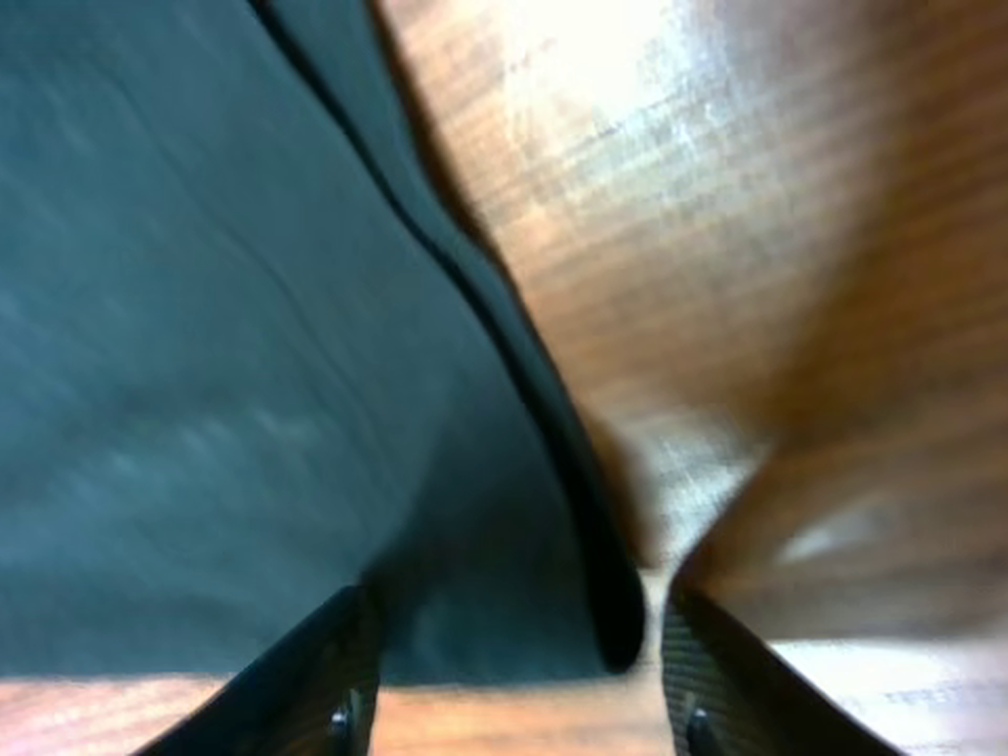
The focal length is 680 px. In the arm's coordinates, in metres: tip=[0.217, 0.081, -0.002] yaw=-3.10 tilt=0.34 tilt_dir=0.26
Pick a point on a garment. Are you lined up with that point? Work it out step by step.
Garment: pixel (215, 412)
Spot straight below the gripper: (533, 589)
Error right in the image ~ -0.053 m
Error up in the image ~ 0.018 m
Image right, in the arm's axes = (cos(yaw), sin(yaw)) = (cos(-3.10), sin(-3.10)) = (-0.999, -0.042)
Image up, in the arm's axes = (-sin(yaw), cos(yaw)) = (0.042, -0.999)
Move = error right * image right + error up * image up = -0.053 * (-0.999, -0.042) + 0.018 * (0.042, -0.999) = (0.054, -0.016) m
Goal = tip + move = (0.217, 0.081) + (0.054, -0.016) = (0.271, 0.065) m
Distance to move = sqrt(0.054**2 + (-0.016)**2) = 0.056 m
Lined up (within 0.02 m)? 0.056 >= 0.02, so no
